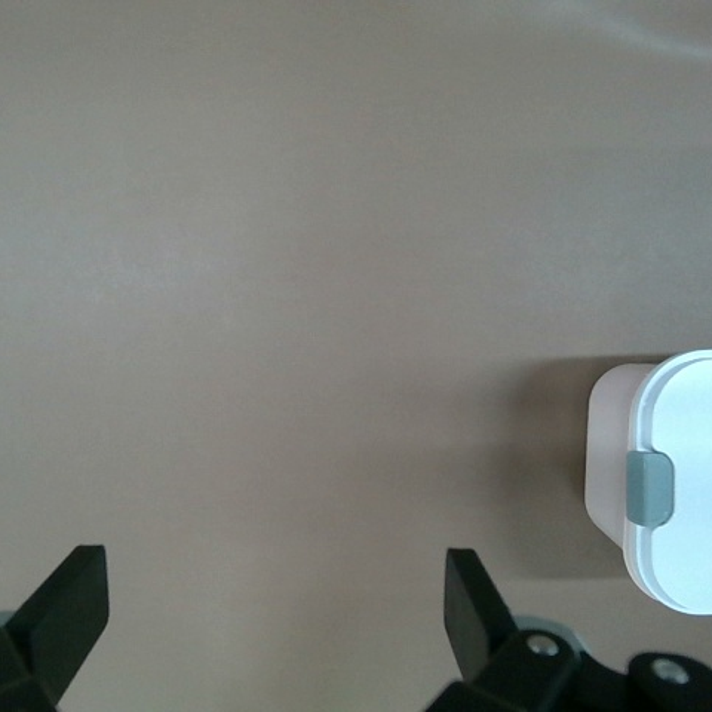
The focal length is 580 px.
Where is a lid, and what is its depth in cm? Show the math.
Location: (703, 460)
Opposite edges: (702, 352), (702, 613)
Size in pixels = 613 - 352 = 261 px
Real size ≈ 23.6 cm
Depth = focal length × real size / size in pixels = 580 × 23.6 / 261 = 52.4 cm
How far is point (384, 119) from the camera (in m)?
0.623
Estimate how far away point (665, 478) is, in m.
0.499
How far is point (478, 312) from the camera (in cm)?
64.3
